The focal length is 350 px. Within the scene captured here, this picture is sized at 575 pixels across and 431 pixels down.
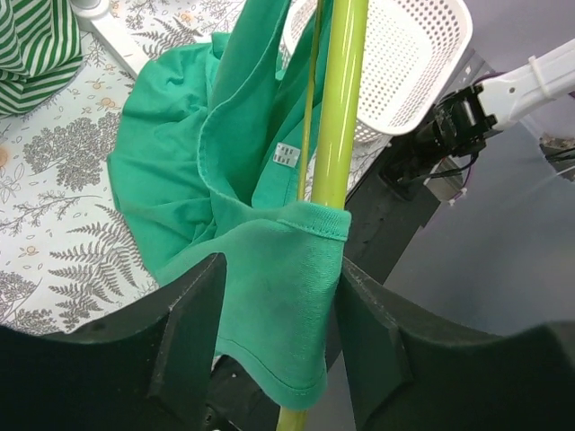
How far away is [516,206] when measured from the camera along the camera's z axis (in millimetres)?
656

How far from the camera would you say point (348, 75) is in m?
0.112

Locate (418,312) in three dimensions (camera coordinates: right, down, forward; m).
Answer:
(0.033, 0.023, 0.085)

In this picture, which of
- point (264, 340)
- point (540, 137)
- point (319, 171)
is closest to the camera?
point (319, 171)

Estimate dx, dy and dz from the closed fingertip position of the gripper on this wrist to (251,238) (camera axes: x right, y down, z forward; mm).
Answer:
(-11, -10, -3)

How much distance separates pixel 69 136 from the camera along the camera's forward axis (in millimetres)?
426

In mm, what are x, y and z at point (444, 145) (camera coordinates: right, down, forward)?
(247, -110, 528)

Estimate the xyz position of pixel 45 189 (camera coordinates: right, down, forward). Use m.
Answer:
(-0.272, -0.033, 0.404)

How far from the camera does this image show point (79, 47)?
42.8 centimetres

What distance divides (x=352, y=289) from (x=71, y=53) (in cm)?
47.1

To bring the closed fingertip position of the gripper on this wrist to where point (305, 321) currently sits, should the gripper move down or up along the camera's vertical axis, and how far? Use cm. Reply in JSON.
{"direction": "down", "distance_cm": 1.8}

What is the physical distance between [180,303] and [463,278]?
0.587 m

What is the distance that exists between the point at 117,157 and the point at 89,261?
12.6 centimetres

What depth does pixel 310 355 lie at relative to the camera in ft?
0.403

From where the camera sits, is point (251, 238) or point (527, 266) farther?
point (527, 266)

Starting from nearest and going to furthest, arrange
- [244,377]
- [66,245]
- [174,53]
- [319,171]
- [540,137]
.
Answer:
[319,171], [66,245], [244,377], [174,53], [540,137]

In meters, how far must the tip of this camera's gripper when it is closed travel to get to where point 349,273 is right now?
0.041

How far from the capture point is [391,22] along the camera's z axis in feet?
2.134

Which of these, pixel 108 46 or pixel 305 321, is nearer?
pixel 305 321

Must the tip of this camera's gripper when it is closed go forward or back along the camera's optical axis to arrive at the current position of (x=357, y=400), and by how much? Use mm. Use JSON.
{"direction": "back", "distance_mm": 52}

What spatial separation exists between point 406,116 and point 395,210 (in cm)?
14.6

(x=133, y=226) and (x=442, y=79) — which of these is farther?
(x=442, y=79)

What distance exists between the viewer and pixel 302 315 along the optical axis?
0.123 m

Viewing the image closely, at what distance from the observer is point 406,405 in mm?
66

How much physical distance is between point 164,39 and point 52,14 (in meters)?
0.136

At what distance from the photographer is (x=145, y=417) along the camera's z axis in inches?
2.67

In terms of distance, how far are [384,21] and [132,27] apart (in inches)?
17.29
